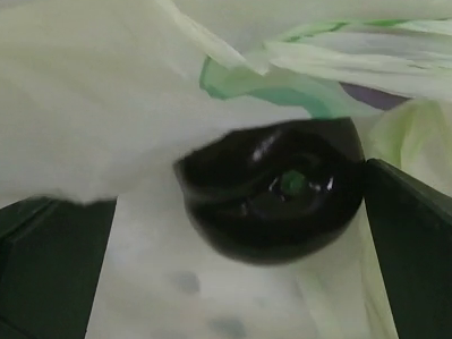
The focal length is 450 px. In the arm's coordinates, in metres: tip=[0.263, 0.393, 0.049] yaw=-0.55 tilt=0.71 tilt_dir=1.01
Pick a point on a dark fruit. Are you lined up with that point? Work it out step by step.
Dark fruit: pixel (269, 184)
Spot straight below the gripper: (239, 170)
Offset right in the picture ≈ 0.009 m
Offset up in the picture ≈ 0.000 m
Picture right, in the arm's axes = (cos(yaw), sin(yaw)) = (cos(-0.55), sin(-0.55)) = (0.853, -0.523)
Picture up, in the arm's axes = (-sin(yaw), cos(yaw)) = (0.523, 0.853)
Move = offset right · picture right + offset up · picture up = 0.009 · (0.853, -0.523) + 0.000 · (0.523, 0.853) = (0.008, -0.005) m
New position = tip + move = (0.263, 0.393) + (0.008, -0.005) = (0.271, 0.388) m
Distance to move = √(0.008² + (-0.005)²) = 0.009 m
Lined up (within 0.02 m)? 0.009 < 0.02, so yes
